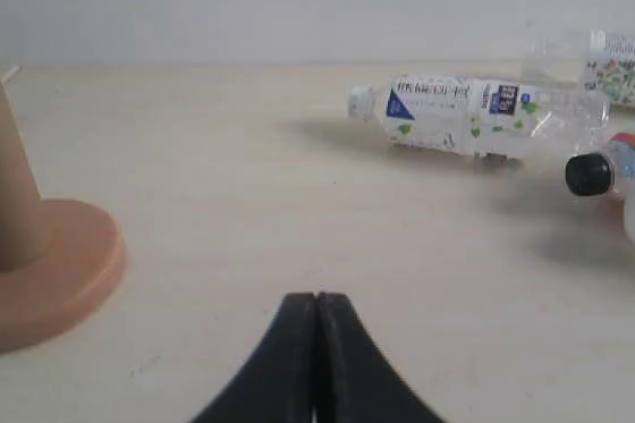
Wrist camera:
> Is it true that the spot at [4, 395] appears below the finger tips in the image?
yes
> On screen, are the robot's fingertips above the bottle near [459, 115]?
no
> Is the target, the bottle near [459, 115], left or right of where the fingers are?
right
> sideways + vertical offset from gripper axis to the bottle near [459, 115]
4.6 in right, 1.4 in down
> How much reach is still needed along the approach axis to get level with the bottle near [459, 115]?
~13.9 in
